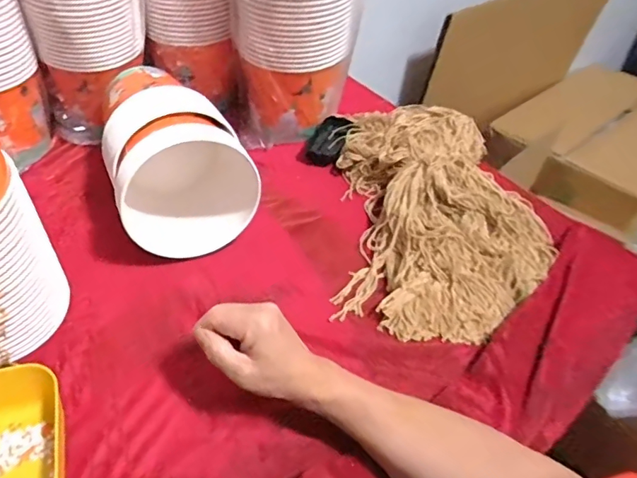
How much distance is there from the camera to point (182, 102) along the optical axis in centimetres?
60.8

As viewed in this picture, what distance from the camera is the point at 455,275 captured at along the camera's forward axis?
0.586 meters

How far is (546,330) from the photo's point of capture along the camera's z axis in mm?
569

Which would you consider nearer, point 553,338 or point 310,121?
point 553,338

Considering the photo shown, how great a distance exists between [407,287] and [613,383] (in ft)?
1.419

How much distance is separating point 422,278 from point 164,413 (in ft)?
1.061

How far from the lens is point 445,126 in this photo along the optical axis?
75.3 centimetres

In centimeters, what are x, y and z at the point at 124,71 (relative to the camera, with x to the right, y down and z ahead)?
(-28.9, -25.0, 68.7)

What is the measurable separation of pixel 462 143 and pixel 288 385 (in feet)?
1.521

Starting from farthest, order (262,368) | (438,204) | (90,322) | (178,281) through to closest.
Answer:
(438,204) → (178,281) → (90,322) → (262,368)

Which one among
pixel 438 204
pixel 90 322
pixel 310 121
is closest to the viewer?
pixel 90 322

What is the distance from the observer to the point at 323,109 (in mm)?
806

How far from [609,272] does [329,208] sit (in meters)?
0.344

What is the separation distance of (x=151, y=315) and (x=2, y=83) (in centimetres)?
40.4

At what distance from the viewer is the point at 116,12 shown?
65.0cm

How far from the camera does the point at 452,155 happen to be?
2.281 feet

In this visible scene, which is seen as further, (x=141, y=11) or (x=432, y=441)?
(x=141, y=11)

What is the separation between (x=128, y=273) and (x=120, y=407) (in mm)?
177

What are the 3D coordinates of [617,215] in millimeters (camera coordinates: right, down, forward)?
(842, -66, 1529)

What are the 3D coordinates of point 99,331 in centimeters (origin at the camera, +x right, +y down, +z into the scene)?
(-24.8, 10.5, 51.3)

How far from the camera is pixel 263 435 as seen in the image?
0.451m

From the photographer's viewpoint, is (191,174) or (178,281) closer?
(178,281)

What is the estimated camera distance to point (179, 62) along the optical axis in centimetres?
77.7
